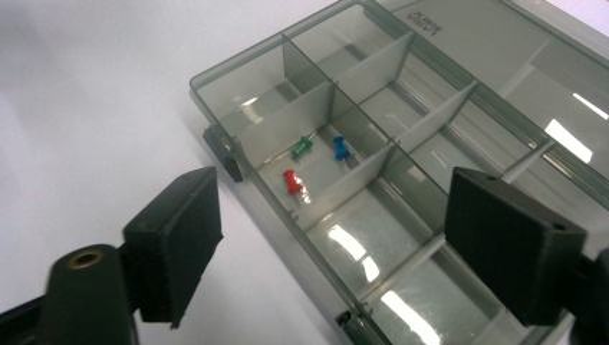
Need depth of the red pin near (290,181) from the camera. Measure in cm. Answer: 18.4 centimetres
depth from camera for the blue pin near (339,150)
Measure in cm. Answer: 19.2 centimetres
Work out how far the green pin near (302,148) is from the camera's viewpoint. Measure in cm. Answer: 19.5 centimetres
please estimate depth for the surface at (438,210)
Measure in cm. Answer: 16.0 centimetres
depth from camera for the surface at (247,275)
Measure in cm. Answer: 16.8 centimetres
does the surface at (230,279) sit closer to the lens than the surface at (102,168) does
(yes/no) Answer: yes
